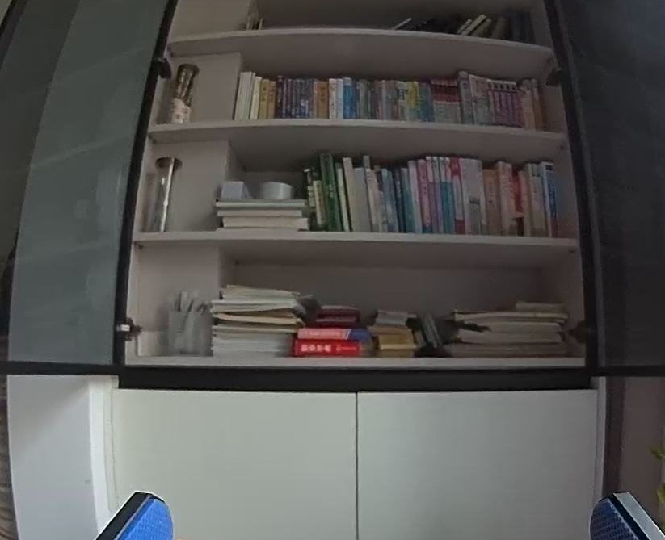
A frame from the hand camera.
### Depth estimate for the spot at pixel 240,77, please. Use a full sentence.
From the lens, the spot at pixel 240,77 is about 47.8 in away.

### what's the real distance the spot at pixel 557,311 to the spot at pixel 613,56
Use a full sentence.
Taking depth into account, the spot at pixel 557,311 and the spot at pixel 613,56 are 24.4 in apart.

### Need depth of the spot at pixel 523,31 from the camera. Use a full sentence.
By my estimate, the spot at pixel 523,31 is 50.6 in from the camera.

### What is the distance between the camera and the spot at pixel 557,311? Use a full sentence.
Measured from the camera, the spot at pixel 557,311 is 42.6 in away.

